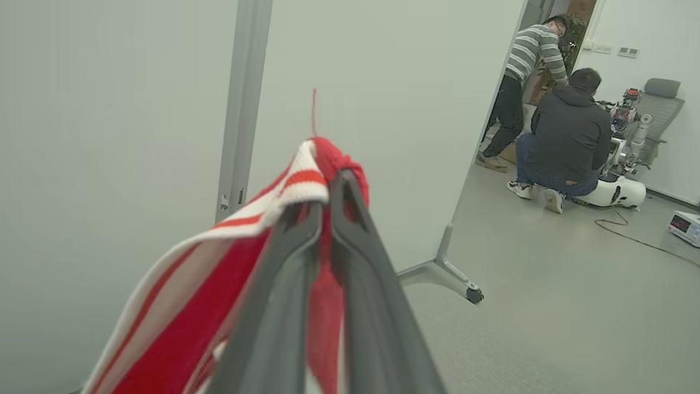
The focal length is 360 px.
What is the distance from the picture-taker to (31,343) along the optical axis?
62.9 cm

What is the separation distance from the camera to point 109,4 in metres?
0.48

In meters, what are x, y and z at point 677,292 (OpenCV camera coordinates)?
(1.686, 0.492, 2.001)

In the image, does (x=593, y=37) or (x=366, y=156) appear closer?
(x=366, y=156)

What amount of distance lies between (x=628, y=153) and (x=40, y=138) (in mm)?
3991

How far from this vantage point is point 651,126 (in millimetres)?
3339

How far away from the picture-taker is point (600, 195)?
2.94m

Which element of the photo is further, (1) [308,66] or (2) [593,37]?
(2) [593,37]

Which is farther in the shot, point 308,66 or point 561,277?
point 561,277

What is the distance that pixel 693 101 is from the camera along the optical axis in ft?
10.33

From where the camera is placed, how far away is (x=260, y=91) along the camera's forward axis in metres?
0.73

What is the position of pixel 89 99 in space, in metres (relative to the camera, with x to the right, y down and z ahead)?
(-0.422, -0.156, 0.524)

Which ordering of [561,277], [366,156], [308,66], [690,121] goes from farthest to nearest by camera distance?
[690,121], [561,277], [366,156], [308,66]

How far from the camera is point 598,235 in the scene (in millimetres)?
2546

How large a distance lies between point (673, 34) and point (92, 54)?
14.141ft

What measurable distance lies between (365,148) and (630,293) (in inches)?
67.70

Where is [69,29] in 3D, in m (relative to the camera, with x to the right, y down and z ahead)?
(-0.418, -0.249, 0.465)

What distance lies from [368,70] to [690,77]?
3680 millimetres

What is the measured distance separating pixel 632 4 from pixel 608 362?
11.177ft

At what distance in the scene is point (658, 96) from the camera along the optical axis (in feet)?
10.75

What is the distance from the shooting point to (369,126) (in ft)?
3.25

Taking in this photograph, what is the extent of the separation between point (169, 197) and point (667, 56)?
419.4cm

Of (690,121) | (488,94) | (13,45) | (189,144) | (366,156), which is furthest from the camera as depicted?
(690,121)
